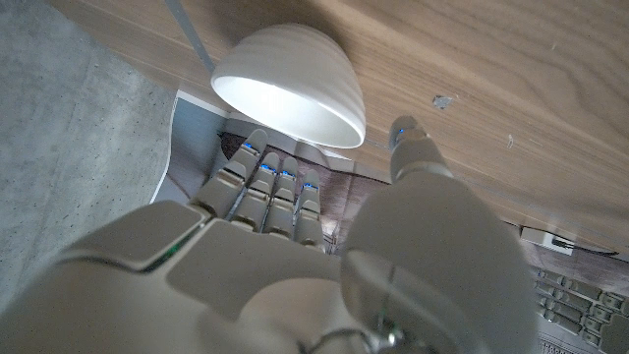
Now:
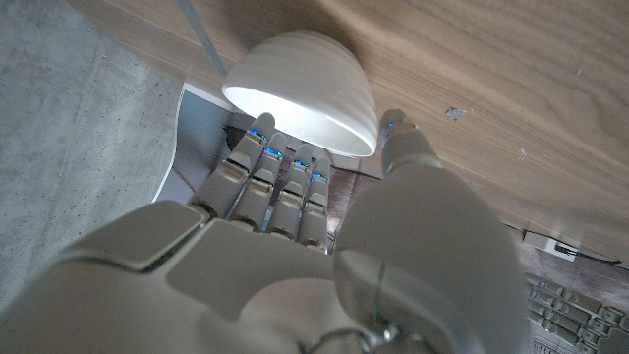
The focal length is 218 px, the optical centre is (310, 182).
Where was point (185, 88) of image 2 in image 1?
[179, 96]
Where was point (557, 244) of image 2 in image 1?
[554, 238]
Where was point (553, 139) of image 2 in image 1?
[538, 122]
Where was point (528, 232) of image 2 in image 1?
[524, 227]
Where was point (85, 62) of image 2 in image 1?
[77, 71]
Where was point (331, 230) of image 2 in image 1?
[328, 232]
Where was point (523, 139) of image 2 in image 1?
[509, 124]
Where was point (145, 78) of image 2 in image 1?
[139, 87]
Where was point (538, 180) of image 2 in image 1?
[528, 169]
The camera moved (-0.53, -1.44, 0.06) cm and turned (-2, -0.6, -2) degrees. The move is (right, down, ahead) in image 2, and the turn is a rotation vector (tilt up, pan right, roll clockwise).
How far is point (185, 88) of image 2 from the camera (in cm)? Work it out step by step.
In image 1: (179, 96)
Lens distortion: small, but non-square pixels can throw off triangulation
Depth by eye ≈ 55.3 cm
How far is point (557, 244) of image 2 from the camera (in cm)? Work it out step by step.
In image 1: (554, 238)
Lens distortion: small
Without the rotation = (554, 238) rotated by (2, 0.6, 2) degrees = (555, 239)
Shift in y = 239 − 244 = -5 px, too small to triangulate
Depth by eye ≈ 75.6 cm
